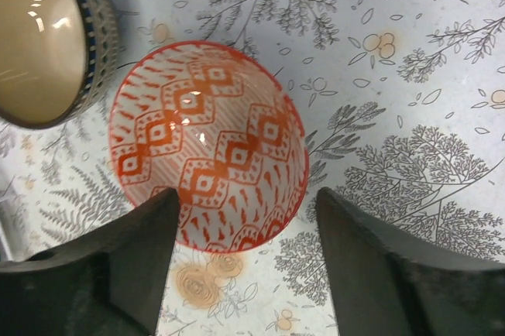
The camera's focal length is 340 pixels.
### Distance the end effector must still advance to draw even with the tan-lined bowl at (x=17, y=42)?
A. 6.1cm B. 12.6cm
B. 12.6cm

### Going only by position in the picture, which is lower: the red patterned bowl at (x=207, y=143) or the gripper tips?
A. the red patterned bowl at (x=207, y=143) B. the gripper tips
B. the gripper tips

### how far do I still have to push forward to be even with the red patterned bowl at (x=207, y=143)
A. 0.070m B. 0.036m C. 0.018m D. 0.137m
A. 0.070m

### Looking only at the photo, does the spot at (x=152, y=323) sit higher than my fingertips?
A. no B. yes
A. no

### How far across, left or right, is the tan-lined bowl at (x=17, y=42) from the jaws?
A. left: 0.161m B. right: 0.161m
A. left: 0.161m

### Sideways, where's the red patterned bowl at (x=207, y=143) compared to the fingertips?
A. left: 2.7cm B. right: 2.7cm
A. left: 2.7cm

